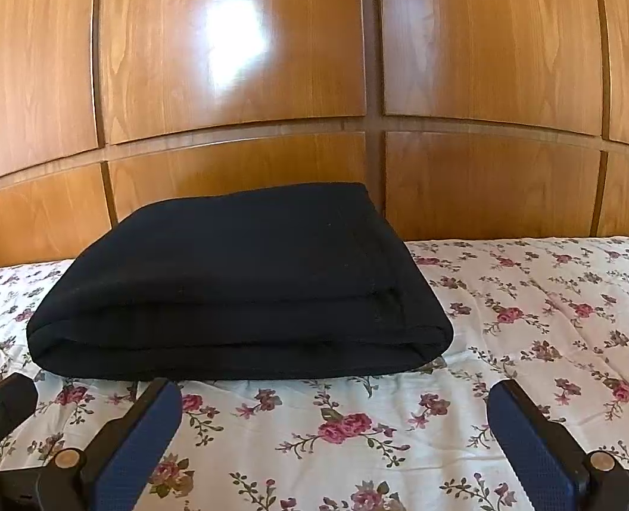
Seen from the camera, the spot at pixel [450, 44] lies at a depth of 16 inches.
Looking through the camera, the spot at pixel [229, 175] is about 18 inches away.
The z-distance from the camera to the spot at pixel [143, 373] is 8 inches.
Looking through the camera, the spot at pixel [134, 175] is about 18 inches away.
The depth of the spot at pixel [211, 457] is 6 inches.
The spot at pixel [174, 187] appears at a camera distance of 19 inches.
